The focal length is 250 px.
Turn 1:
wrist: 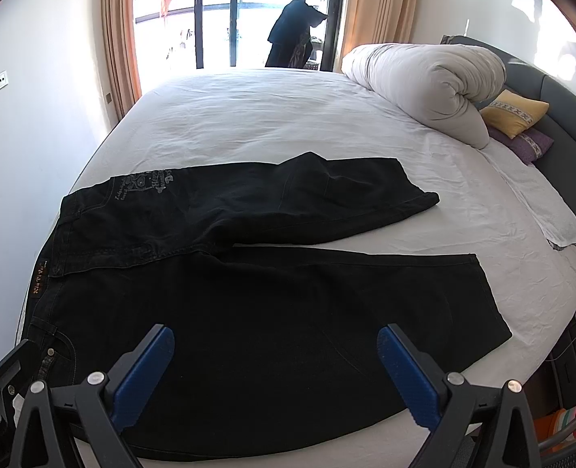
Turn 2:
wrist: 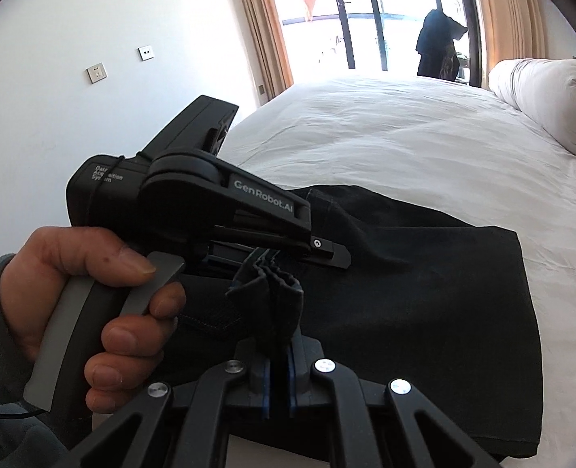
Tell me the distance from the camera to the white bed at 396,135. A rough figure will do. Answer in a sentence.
From where the picture was taken, the white bed at 396,135 is about 0.48 metres away.
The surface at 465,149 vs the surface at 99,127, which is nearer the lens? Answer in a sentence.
Weighing the surface at 465,149 against the surface at 99,127 for camera distance, the nearer is the surface at 465,149.
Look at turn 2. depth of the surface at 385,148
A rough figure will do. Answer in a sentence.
The surface at 385,148 appears at a camera distance of 0.43 metres.
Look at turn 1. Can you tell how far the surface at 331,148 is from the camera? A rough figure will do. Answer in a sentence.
The surface at 331,148 appears at a camera distance of 0.63 metres.
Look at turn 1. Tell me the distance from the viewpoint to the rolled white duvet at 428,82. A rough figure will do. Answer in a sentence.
The rolled white duvet at 428,82 has a depth from the camera of 0.78 metres.
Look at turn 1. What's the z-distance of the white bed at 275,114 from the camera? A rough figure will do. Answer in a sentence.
Along the camera's viewing axis, the white bed at 275,114 is 0.75 metres out.
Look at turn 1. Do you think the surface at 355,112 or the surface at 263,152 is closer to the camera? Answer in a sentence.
Of the surface at 355,112 and the surface at 263,152, the camera is closer to the surface at 263,152.
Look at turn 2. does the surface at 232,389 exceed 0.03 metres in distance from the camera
yes
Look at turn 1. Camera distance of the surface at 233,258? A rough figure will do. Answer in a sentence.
The camera's distance to the surface at 233,258 comes out to 0.36 metres.
